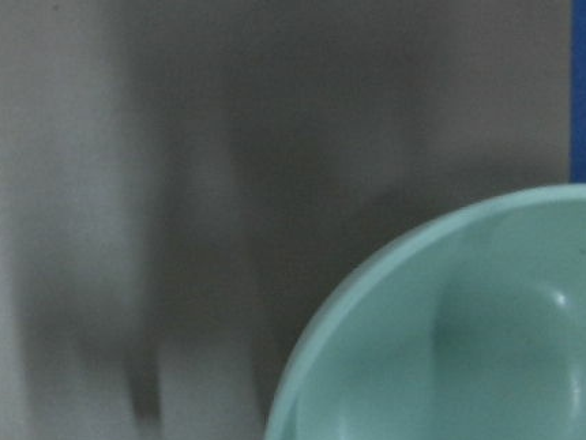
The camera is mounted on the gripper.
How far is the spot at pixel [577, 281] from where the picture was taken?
172 mm

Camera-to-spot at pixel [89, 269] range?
170 mm

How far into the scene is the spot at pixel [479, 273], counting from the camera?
177 mm

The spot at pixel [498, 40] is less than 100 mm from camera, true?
nope

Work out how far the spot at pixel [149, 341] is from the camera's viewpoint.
174 mm

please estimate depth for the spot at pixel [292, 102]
174 mm

